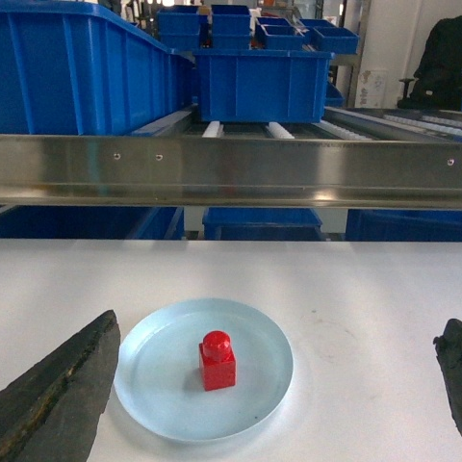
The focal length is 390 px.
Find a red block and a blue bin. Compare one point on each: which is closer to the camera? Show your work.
Red block: pixel (217, 360), depth ≈ 35.7 cm
Blue bin: pixel (253, 86), depth ≈ 95.1 cm
Depths: 35.7 < 95.1
Answer: red block
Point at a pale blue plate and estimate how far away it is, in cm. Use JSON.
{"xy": [159, 389], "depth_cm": 37.7}
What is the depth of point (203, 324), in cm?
45.4
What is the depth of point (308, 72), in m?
0.948
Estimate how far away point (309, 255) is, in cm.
60.9
